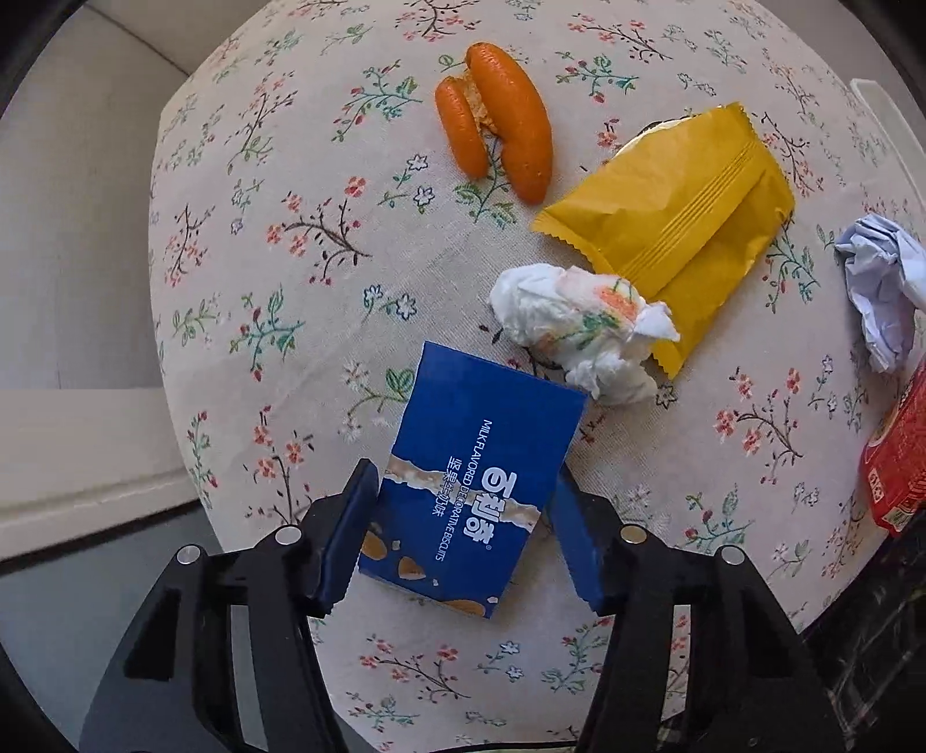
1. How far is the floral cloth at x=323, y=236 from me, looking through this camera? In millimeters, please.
138 mm or so.
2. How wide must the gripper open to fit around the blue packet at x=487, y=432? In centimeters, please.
I'd say 5.2 cm.
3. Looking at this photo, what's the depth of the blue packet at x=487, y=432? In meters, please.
0.110 m.
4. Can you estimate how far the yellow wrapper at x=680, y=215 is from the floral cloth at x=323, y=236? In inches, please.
Looks like 5.6 in.
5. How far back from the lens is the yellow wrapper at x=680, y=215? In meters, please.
Approximately 0.100 m.
